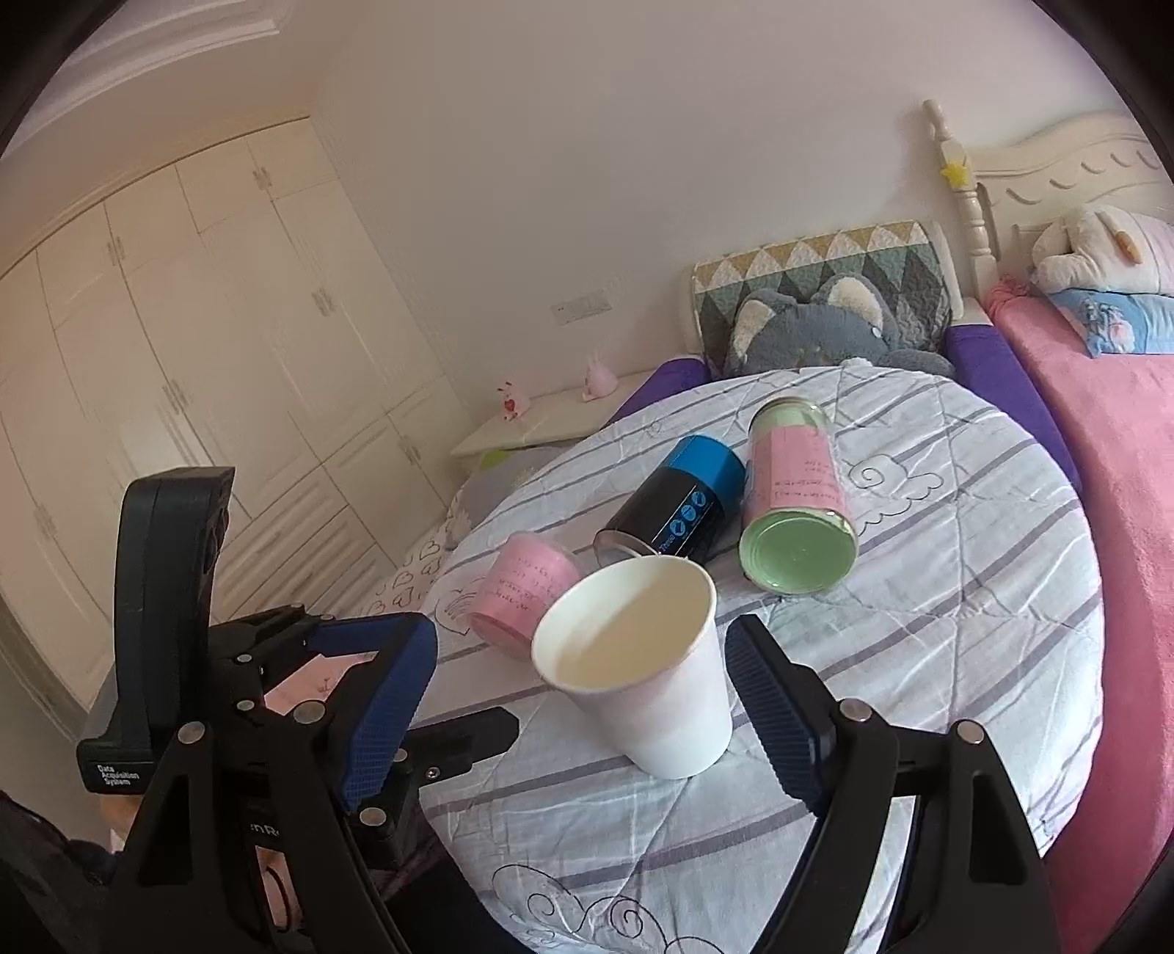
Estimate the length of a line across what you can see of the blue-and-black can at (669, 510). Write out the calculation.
True span ≈ 6.0 cm
Edges: (641, 485), (710, 547)
Apparent span = √((710 - 641)² + (547 - 485)²) = 93 px
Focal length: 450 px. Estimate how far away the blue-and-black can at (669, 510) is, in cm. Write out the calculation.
Depth = focal length × true span / apparent span = 450 × 6.0 / 93 = 29.0 cm
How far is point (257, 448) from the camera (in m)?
1.492
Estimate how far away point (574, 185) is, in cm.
119.2
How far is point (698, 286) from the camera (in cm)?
107.5
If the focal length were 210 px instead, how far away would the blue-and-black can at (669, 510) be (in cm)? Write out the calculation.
Depth = focal length × true span / apparent span = 210 × 6.0 / 93 = 13.5 cm
